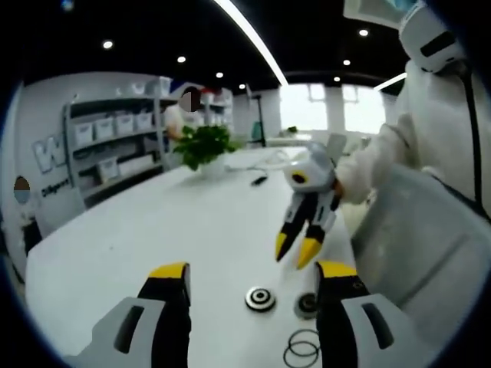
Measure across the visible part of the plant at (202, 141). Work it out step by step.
Physical size ≈ 27.3 cm
Endpoints: (180, 153), (227, 129)
Size in pixels = √((227 - 180)² + (153 - 129)²) = 53 px
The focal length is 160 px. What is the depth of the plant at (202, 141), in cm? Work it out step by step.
Depth = focal length × physical size / size in pixels = 160 × 27.3 / 53 = 82.4 cm
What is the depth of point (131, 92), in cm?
155.7
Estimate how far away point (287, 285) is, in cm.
22.9
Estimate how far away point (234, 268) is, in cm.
27.9
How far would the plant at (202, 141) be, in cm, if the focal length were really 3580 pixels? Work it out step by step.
Depth = focal length × physical size / size in pixels = 3580 × 27.3 / 53 = 1844.0 cm
